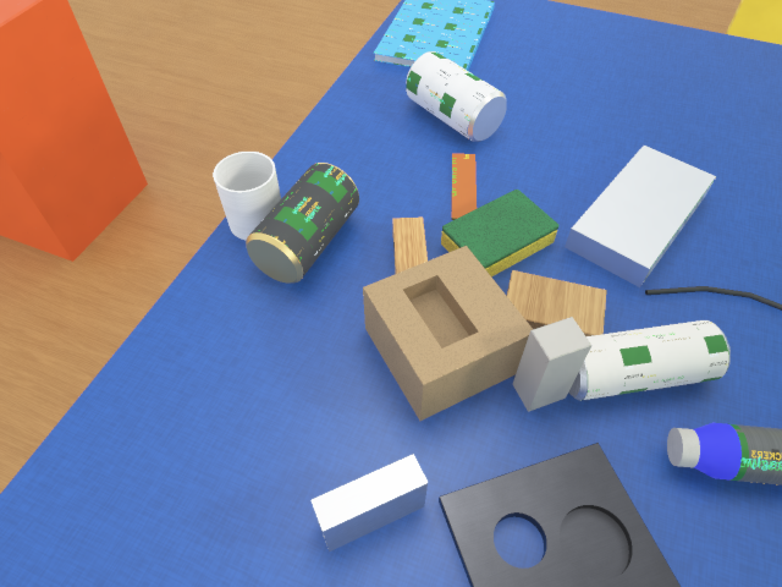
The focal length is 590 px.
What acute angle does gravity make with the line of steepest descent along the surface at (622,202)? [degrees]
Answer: 90°.
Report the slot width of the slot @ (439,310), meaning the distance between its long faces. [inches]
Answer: 1.4 in.
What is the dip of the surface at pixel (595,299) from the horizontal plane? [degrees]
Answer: 0°.
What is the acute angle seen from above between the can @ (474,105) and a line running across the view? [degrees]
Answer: 50°.
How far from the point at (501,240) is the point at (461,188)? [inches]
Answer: 4.3 in.
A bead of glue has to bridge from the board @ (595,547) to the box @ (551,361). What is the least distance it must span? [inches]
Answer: 1.8 in.
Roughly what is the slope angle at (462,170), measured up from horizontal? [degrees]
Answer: 0°.
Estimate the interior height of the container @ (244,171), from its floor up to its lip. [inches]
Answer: 2.7 in.
